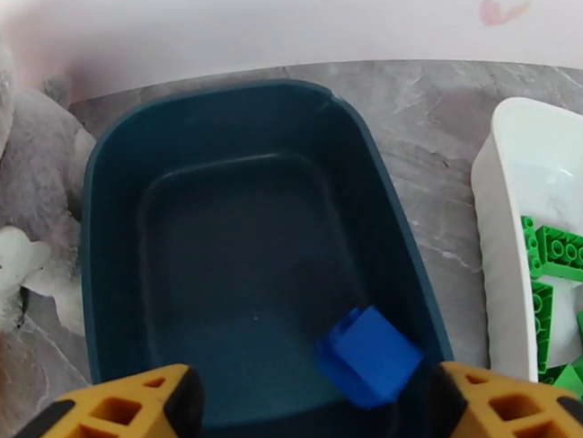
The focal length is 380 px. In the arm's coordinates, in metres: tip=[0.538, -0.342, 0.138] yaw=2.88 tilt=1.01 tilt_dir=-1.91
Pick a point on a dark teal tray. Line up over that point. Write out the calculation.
Dark teal tray: pixel (112, 185)
Where the gripper would land: (293, 388)
Gap right in the picture ≈ -0.113 m
Gap up in the picture ≈ 0.102 m
Picture right, in the arm's axes = (cos(yaw), sin(yaw)) = (cos(2.88), sin(2.88)) = (-0.966, 0.259)
Picture up, in the arm's axes = (-sin(yaw), cos(yaw)) = (-0.259, -0.966)
Move = gap right · picture right + gap up · picture up = -0.113 · (-0.966, 0.259) + 0.102 · (-0.259, -0.966) = (0.083, -0.128) m
Target = tip + move = (0.538, -0.342) + (0.083, -0.128) = (0.621, -0.470) m
Distance to move = √(0.083² + (-0.128)²) = 0.153 m
Lined up before moving (within 0.02 m)? 0.153 ≥ 0.02, so no
